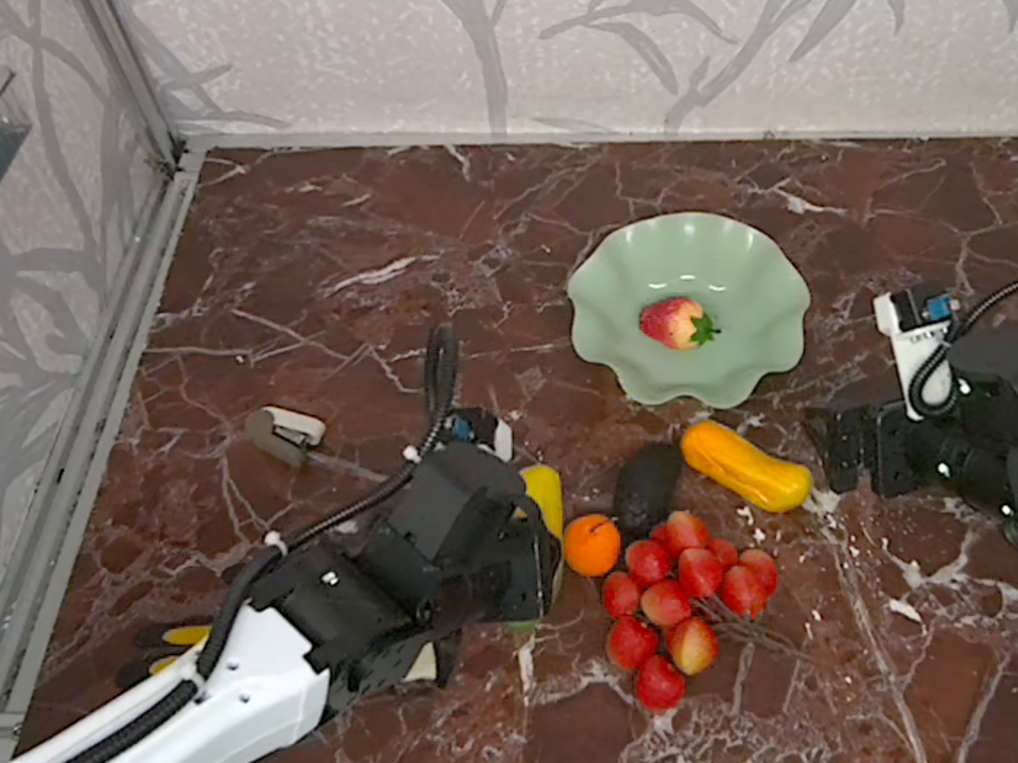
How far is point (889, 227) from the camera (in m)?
1.160
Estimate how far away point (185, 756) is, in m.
0.496
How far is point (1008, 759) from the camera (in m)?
0.822
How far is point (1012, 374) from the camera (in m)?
0.626
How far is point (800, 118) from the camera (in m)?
1.268
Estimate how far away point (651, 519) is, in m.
0.905
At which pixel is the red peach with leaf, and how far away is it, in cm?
(680, 325), 102.9 cm
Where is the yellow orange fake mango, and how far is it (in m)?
(778, 487), 0.924 m
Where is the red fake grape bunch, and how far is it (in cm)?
(673, 588), 83.9 cm
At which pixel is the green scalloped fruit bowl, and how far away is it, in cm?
(742, 280), 108.3 cm
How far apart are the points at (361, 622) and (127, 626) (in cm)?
42.7
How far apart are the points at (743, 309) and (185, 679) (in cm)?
65.8
